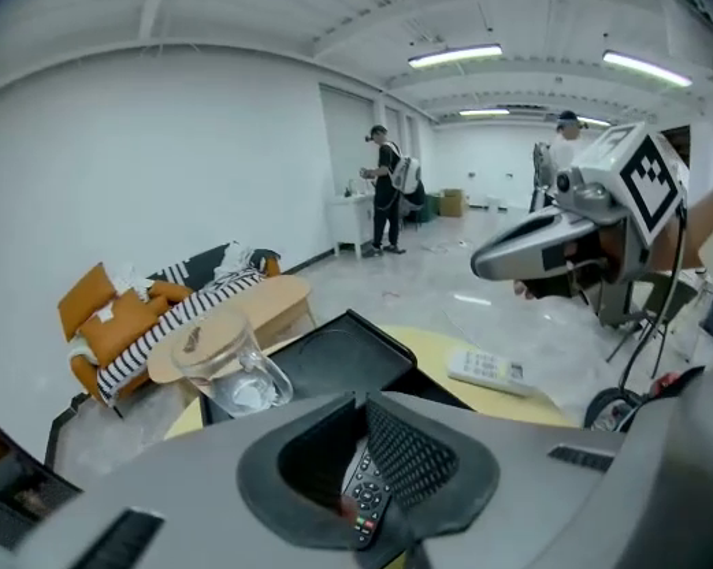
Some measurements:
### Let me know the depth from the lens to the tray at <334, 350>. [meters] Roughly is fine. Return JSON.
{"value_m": 0.3}

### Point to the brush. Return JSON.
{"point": null}

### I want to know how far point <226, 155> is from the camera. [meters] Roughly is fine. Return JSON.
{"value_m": 1.7}

